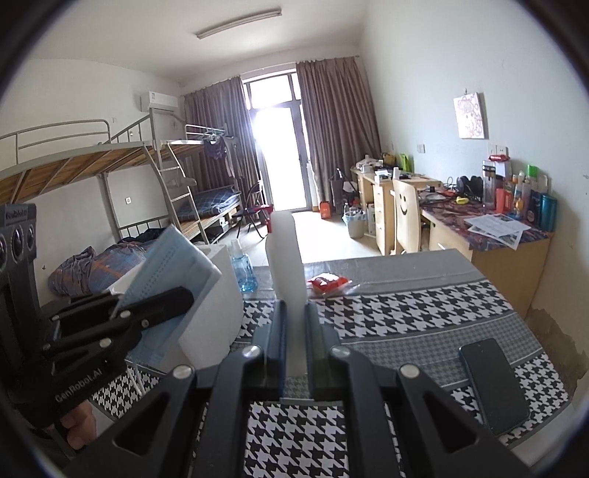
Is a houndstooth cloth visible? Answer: yes
